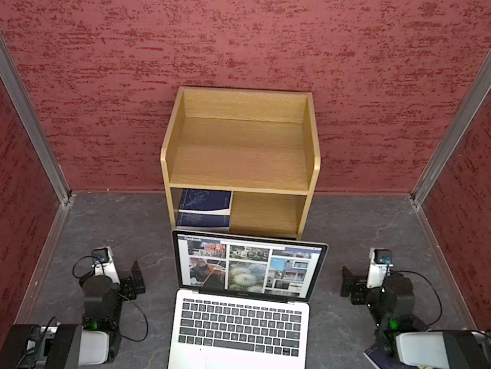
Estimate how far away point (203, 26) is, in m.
0.854
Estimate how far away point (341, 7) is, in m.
0.826
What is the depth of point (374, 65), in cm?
93.3
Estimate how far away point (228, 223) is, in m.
0.913
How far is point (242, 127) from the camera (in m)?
0.938
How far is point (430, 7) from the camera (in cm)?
82.7
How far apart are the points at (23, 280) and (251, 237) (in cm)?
70.2
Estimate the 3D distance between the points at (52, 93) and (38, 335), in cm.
71.9
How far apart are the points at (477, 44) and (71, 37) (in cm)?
97.4
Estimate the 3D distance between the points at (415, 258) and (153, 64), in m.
0.897
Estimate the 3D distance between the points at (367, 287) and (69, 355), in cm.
64.3
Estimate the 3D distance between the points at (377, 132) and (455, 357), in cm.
75.6
